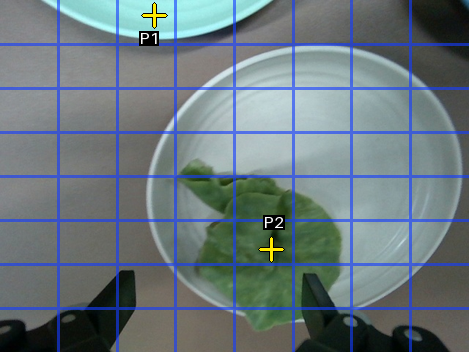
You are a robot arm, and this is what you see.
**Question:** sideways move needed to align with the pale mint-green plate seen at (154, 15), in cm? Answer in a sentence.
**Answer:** Relative to the jaws, the side-to-side position of the pale mint-green plate seen at (154, 15) is 3.2 cm left.

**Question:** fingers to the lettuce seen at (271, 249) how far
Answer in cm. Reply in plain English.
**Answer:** Distance from the fingertips to the lettuce seen at (271, 249): 5.3 cm.

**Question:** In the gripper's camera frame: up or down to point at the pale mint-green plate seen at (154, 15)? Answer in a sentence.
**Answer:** For the fingers to point right at the pale mint-green plate seen at (154, 15), the wrist-cam view says move up.

